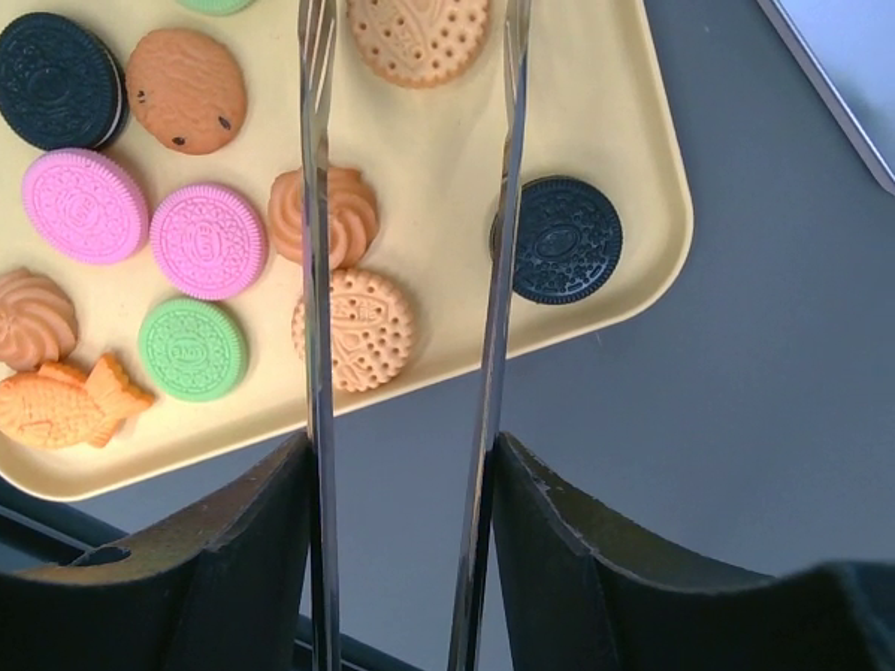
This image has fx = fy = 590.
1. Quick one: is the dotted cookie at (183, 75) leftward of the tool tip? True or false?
true
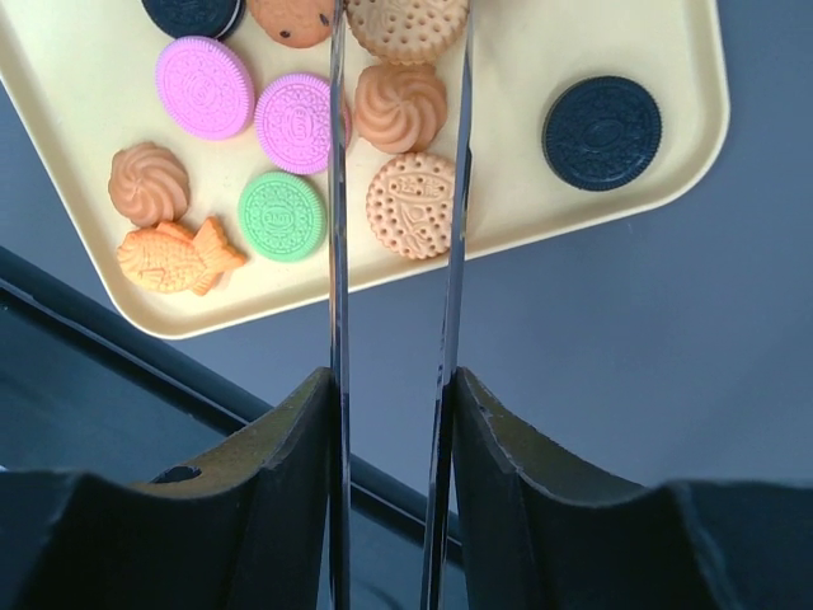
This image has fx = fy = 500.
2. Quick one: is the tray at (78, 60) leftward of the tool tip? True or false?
true
